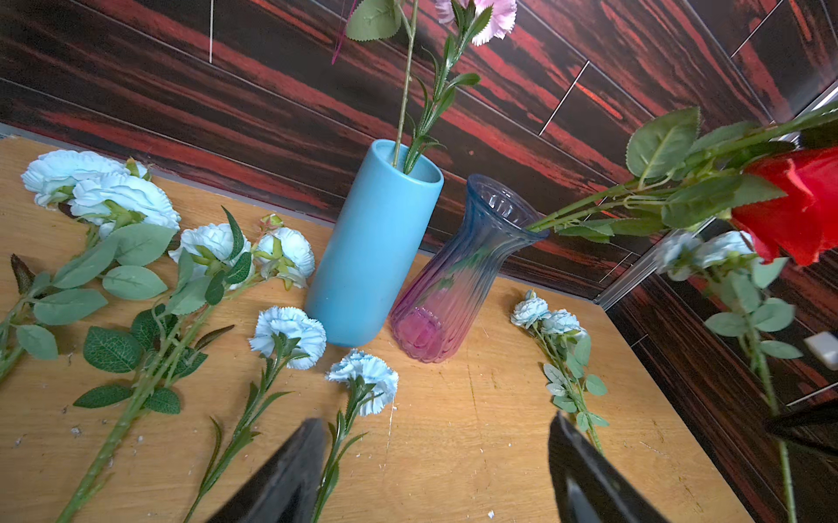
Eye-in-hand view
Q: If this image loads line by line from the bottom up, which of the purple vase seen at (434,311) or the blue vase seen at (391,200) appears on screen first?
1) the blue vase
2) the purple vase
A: 2
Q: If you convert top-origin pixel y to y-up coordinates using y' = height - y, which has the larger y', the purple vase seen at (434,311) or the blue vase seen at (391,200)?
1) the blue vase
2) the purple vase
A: 1
